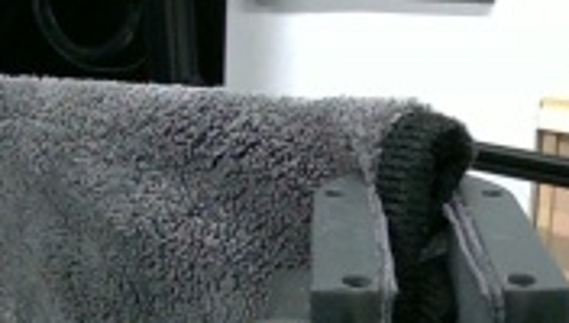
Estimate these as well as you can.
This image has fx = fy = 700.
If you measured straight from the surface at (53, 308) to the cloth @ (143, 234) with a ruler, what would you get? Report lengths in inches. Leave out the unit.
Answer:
1.8
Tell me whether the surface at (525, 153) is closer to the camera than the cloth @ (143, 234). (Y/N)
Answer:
N
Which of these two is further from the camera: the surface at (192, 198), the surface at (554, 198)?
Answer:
surface at (554, 198)
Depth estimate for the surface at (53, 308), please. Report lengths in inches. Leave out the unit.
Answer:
6.7
